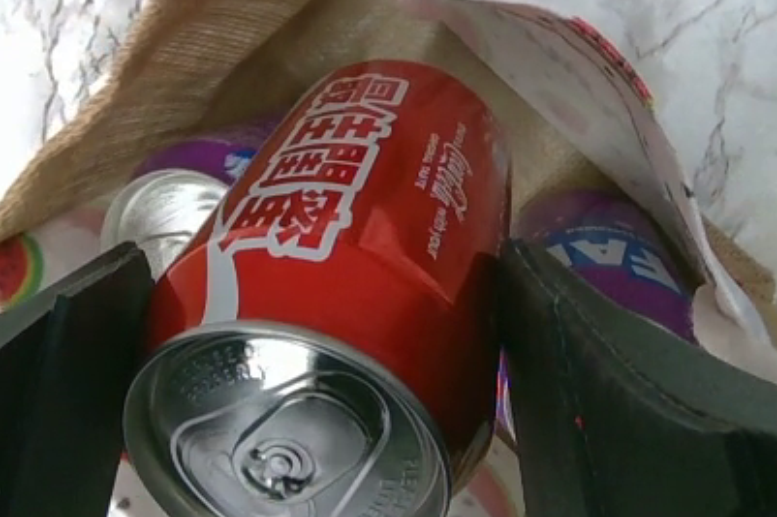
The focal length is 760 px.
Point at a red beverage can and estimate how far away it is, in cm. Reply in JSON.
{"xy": [310, 405], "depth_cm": 11.2}
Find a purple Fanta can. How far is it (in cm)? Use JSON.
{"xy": [599, 233], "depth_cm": 23.5}
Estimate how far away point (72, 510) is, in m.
0.101
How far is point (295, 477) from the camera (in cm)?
11.8
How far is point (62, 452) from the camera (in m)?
0.098
